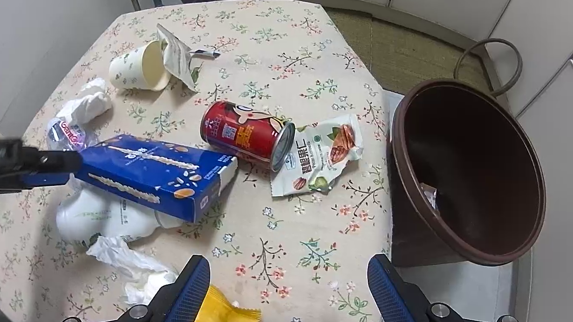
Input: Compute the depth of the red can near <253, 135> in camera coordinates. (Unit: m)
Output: 0.227 meters
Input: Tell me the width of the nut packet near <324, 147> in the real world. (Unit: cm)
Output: 8.4 centimeters
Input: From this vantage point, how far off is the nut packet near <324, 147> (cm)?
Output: 26.5 centimeters
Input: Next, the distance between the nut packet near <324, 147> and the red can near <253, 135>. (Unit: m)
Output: 0.077 meters
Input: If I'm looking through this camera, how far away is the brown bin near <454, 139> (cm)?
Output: 37.9 centimeters
